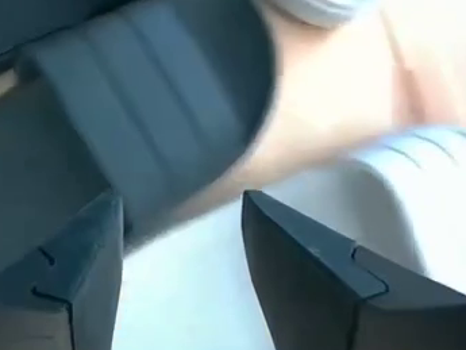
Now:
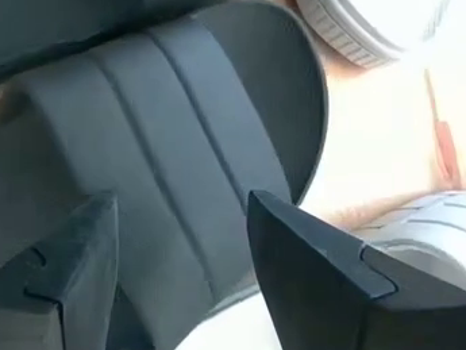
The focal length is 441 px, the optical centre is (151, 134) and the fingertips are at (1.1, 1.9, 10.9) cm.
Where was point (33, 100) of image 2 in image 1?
[40, 67]
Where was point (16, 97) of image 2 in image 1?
[28, 65]
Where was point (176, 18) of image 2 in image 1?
out of view
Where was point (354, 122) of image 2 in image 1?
[315, 73]
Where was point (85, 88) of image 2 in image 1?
[77, 56]
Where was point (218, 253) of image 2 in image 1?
[182, 170]
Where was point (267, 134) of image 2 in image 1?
[223, 90]
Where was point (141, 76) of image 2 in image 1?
[119, 48]
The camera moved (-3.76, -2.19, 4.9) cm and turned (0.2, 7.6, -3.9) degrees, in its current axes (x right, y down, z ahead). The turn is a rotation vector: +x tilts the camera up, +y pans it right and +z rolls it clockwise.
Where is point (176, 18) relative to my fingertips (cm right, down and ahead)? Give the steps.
Match in image 1: out of view, so can't triangulate
Depth ≈ 16.1 cm
Right of the camera = (x − centre x) × depth ÷ focal length = (176 − 151) × 16.1 ÷ 441 = 0.9 cm
Down from the camera = (y − centre y) × depth ÷ focal length = (18 − 134) × 16.1 ÷ 441 = -4.2 cm
From the fingertips = (right, down, depth) − fingertips = (0.9, -4.2, 16.1) − (1.1, 1.9, 10.9) = (-0.2, -6.1, 5.2) cm
If I closed now, would that point be between the fingertips? no
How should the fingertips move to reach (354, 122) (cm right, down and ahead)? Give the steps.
Match in image 1: (315, 73)
Lens distortion: small
With the camera's turn undone = (315, 73) rotated by (-0.2, -7.6, 3.9) degrees = (255, 86)
Disparity in x = 255 − 354 = -99 px
Pixels from centre = 255 − 151 = 104 px
Depth = (focal length × move right − pixels from centre × move ahead) ÷ disparity = (441 × (-3.76) − 104 × 4.9) ÷ (-99) = (-1658.16 − 509.6) ÷ (-99) = -2167.76 ÷ (-99) = 21.9 cm
Right of the camera = (x − centre x) × depth ÷ focal length = (354 − 151) × 21.9 ÷ 441 = 10.1 cm
Down from the camera = (y − centre y) × depth ÷ focal length = (122 − 134) × 21.9 ÷ 441 = -0.6 cm
From the fingertips = (right, down, depth) − fingertips = (10.1, -0.6, 21.9) − (1.1, 1.9, 10.9) = (9.0, -2.5, 11.0) cm
If I closed now, would that point be between the fingertips? no
